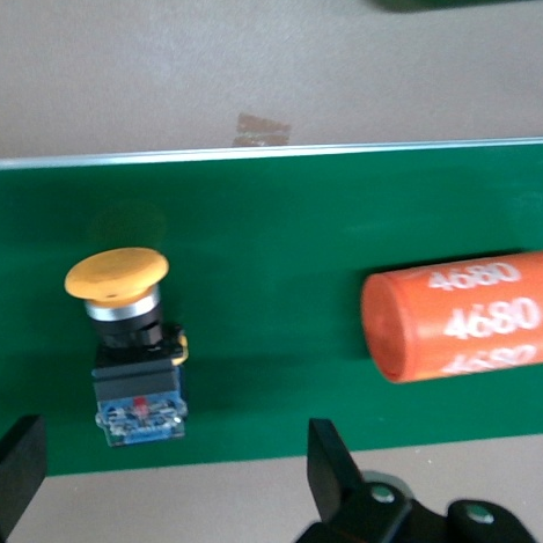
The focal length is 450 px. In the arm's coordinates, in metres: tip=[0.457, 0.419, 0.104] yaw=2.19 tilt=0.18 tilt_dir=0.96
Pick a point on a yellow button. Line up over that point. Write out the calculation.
Yellow button: pixel (116, 277)
Where the gripper would land: (180, 406)
Error right in the picture ≈ -0.023 m
Error up in the picture ≈ 0.052 m
Picture right, in the arm's axes = (cos(yaw), sin(yaw)) = (cos(2.19), sin(2.19)) = (-0.580, 0.814)
Picture up, in the arm's axes = (-sin(yaw), cos(yaw)) = (-0.814, -0.580)
Move = error right * picture right + error up * picture up = -0.023 * (-0.580, 0.814) + 0.052 * (-0.814, -0.580) = (-0.029, -0.049) m
New position = tip + move = (0.457, 0.419) + (-0.029, -0.049) = (0.428, 0.370) m
Distance to move = sqrt((-0.029)^2 + (-0.049)^2) = 0.057 m
Lined up before moving (within 0.02 m)? 0.057 >= 0.02, so no
